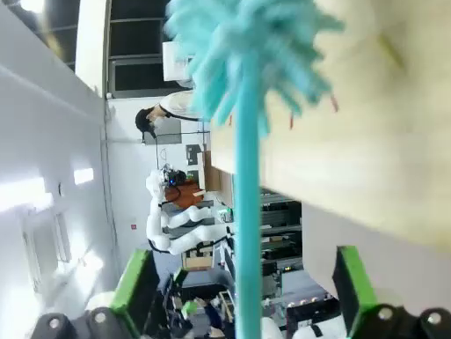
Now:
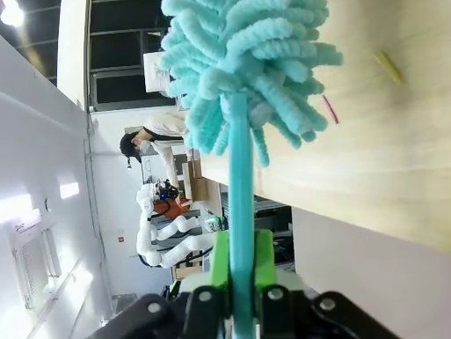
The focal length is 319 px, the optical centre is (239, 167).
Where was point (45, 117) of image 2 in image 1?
[62, 102]
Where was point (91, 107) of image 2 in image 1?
[109, 94]
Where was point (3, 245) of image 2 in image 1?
[15, 227]
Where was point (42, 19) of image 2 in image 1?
[63, 5]
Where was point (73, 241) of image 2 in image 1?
[85, 227]
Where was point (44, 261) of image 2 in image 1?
[55, 245]
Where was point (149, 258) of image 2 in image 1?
[158, 243]
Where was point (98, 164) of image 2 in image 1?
[113, 151]
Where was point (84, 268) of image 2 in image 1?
[95, 254]
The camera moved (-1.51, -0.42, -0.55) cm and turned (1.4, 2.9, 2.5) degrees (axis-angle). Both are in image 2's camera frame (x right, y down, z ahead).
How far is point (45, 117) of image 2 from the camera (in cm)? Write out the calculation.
Same point in image 1: (62, 102)
Lens distortion: too large to triangulate
Depth by eye ≈ 342.8 cm
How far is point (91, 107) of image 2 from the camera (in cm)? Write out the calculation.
Same point in image 1: (109, 94)
Lens distortion: too large to triangulate
Depth by eye ≈ 590.5 cm
